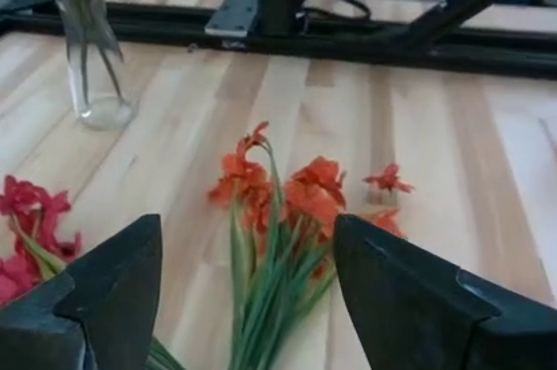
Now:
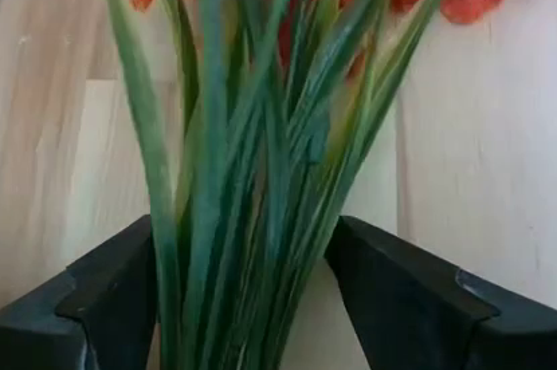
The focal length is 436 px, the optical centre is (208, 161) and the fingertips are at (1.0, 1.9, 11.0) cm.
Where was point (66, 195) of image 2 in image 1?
[183, 308]
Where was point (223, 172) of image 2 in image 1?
[265, 292]
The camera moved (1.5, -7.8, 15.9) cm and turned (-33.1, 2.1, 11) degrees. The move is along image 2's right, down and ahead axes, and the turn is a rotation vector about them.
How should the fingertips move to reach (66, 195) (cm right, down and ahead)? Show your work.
In image 1: (183, 308)
Lens distortion: small
Without the rotation = (183, 308) rotated by (33.1, -2.1, -11) degrees = (171, 54)
Shift in y = 54 - 195 = -141 px
Pixels from centre = 54 - 161 = -107 px
Depth = (focal length * move down - pixels from centre * move ahead) / shift = (436 * (-7.8) - (-107) * 15.9) / (-141) = (-3400.8 - (-1701.3)) / (-141) = -1699.5 / (-141) = 12.1 cm
Right of the camera = (x - centre x) * depth / focal length = (66 - 208) * 12.1 / 436 = -3.9 cm
Down from the camera = (y - centre y) * depth / focal length = (195 - 161) * 12.1 / 436 = 0.9 cm
Offset = (right, down, depth) - fingertips = (-3.9, 0.9, 12.1) - (1.0, 1.9, 11.0) = (-4.9, -1.0, 1.1) cm
Would closing now pinch that exact spot? maybe
